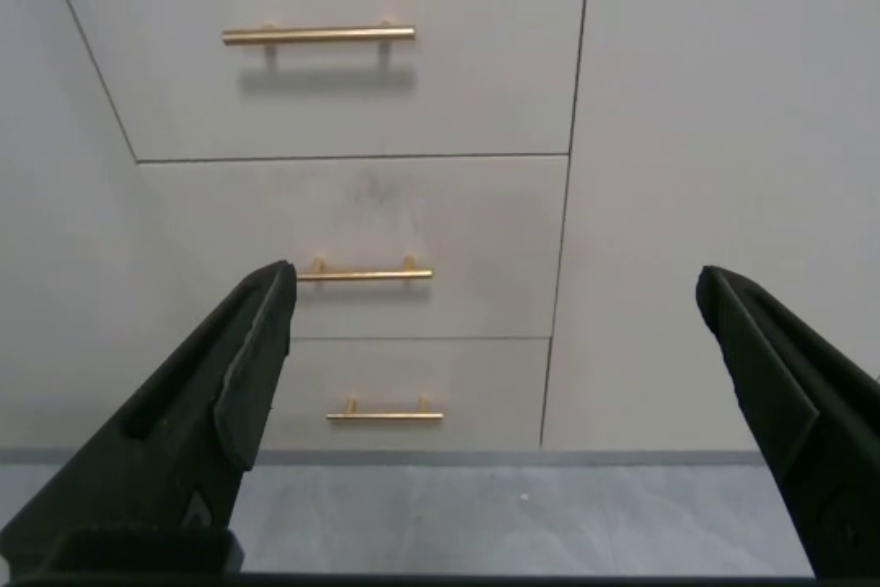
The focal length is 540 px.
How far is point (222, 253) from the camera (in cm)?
59.2
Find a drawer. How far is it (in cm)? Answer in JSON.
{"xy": [462, 90], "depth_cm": 47.1}
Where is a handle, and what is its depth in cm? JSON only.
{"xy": [343, 416], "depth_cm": 73.8}
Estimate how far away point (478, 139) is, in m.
0.499
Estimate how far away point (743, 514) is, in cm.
74.8
